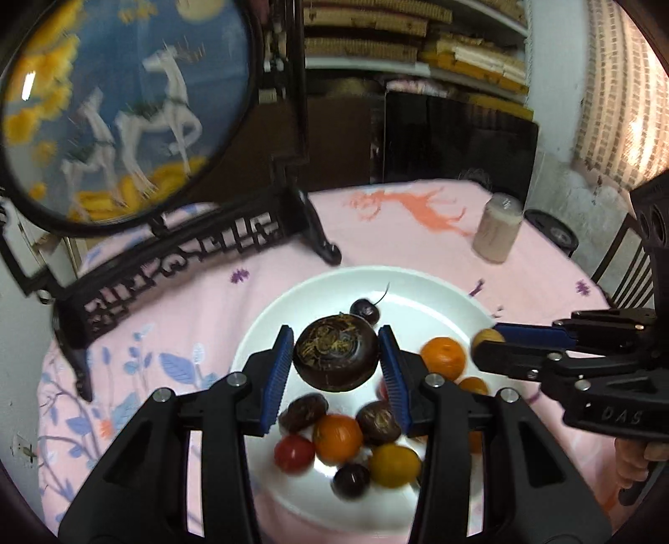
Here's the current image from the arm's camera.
<question>What depth does the camera see the spot at (445, 66) at (centimeters)?</question>
<answer>76.1</answer>
<question>What depth does the camera see the spot at (284, 357) at (centimeters)?</question>
<answer>10.1</answer>
<question>What depth does the camera see the spot at (455, 87) at (centimeters)?</question>
<answer>95.1</answer>
<question>What depth does the camera see the spot at (479, 361) at (centimeters)?</question>
<answer>11.8</answer>
